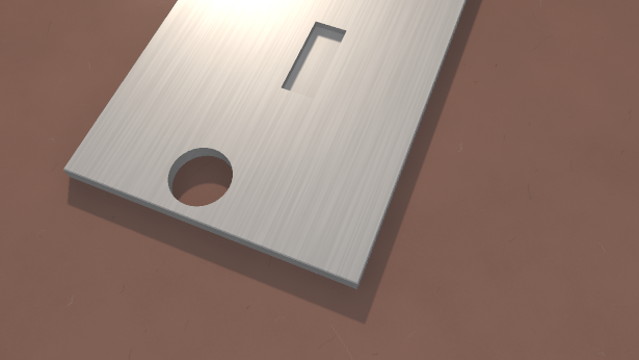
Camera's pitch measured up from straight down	25°
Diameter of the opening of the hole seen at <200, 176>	3.0 cm
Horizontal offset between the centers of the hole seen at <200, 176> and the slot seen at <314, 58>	8.5 cm
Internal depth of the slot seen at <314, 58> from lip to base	0.4 cm
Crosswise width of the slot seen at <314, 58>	1.8 cm
